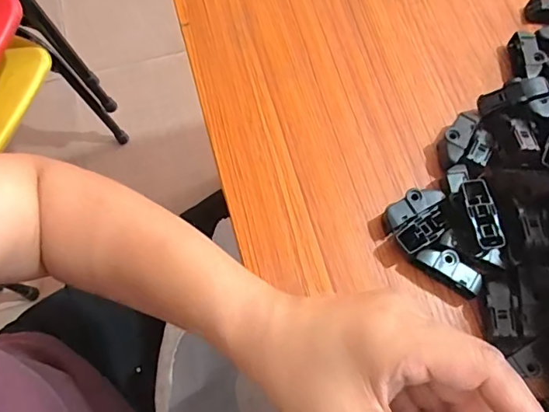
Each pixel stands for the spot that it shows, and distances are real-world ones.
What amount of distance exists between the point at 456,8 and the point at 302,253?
0.263 m

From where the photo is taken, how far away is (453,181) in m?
0.335

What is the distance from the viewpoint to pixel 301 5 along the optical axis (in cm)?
41.8

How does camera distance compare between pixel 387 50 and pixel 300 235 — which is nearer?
pixel 300 235

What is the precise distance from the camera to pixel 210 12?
408 mm

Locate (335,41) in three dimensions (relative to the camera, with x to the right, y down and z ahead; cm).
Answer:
(5.1, -13.9, 40.4)

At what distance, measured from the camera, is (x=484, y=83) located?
0.388 m

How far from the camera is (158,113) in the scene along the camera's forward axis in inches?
44.85

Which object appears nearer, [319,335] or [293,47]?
[319,335]

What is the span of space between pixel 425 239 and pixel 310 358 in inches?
6.13

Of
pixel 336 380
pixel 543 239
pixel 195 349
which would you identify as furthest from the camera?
pixel 195 349

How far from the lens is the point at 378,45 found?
1.344 ft

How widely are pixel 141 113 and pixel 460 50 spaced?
88.7cm

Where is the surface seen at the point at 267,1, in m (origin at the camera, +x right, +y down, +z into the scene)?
(-0.006, -0.179, 0.418)

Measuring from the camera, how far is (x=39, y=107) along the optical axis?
1110 millimetres

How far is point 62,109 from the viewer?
113.3cm

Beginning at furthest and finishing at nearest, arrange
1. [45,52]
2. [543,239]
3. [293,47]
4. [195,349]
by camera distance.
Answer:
[45,52]
[195,349]
[293,47]
[543,239]

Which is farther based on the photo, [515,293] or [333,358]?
[515,293]

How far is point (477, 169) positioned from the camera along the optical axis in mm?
341

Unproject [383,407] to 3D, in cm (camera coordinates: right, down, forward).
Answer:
(4.3, 8.0, 19.1)

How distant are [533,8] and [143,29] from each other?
1.002m

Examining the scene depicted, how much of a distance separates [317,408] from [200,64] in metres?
0.291

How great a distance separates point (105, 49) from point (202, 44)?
0.894 metres
